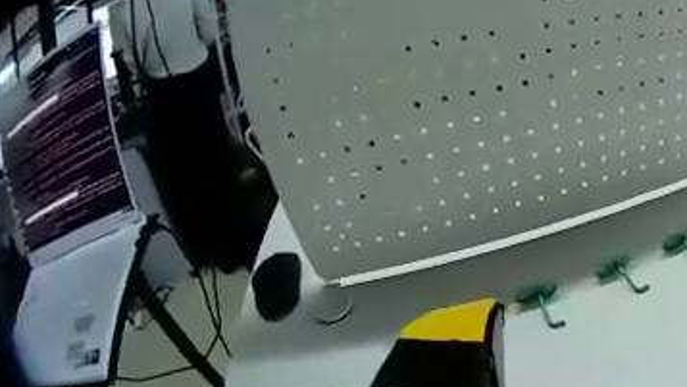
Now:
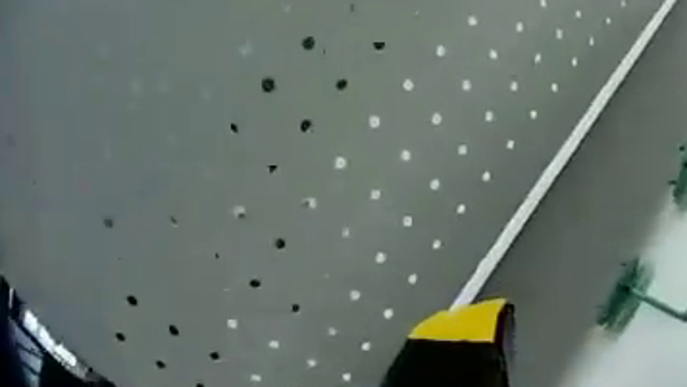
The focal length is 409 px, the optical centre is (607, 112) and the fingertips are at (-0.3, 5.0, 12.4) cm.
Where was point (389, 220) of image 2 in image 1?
[434, 195]
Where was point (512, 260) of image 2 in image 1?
[486, 258]
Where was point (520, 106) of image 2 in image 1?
[535, 189]
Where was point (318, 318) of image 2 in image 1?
[367, 209]
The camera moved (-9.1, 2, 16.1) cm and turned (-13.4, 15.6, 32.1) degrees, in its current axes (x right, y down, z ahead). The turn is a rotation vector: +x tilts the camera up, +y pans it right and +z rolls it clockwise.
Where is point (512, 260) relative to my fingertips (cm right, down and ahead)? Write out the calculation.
Same point in image 1: (486, 258)
Lens distortion: too large to triangulate
Estimated depth: about 24.6 cm
Right of the camera: about -6.1 cm
Down from the camera: about 9.5 cm
From the fingertips = (right, down, depth) - fingertips = (-6.1, 9.5, 24.6) - (-0.3, 5.0, 12.4) = (-5.8, 4.5, 12.2) cm
Between the fingers? no
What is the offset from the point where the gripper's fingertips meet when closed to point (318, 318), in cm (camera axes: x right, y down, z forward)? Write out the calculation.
Same point in image 1: (367, 209)
Lens distortion: too large to triangulate
Estimated depth: about 14.9 cm
Right of the camera: about -14.7 cm
Down from the camera: about 10.5 cm
From the fingertips = (right, down, depth) - fingertips = (-14.7, 10.5, 14.9) - (-0.3, 5.0, 12.4) = (-14.4, 5.5, 2.5) cm
Between the fingers? no
